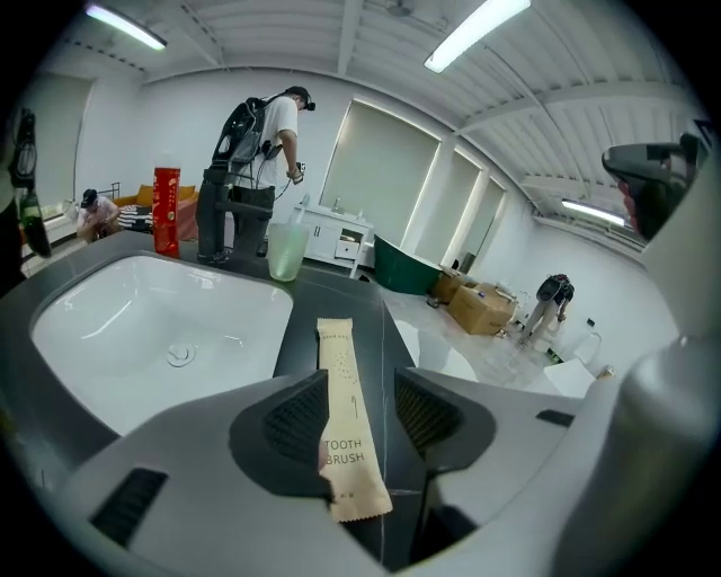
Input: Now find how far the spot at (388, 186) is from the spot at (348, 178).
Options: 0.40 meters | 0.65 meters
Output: 0.65 meters
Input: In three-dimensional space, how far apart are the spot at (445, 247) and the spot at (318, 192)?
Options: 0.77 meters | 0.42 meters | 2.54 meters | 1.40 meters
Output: 2.54 meters
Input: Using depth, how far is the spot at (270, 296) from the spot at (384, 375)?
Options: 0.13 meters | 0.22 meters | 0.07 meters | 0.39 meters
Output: 0.22 meters
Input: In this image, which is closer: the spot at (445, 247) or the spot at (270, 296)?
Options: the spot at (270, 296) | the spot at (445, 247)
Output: the spot at (270, 296)
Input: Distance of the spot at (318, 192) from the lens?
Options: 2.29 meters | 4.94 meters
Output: 2.29 meters
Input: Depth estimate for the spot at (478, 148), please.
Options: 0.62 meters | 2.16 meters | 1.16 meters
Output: 2.16 meters
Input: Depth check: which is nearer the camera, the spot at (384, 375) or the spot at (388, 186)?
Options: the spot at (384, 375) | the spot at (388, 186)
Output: the spot at (384, 375)
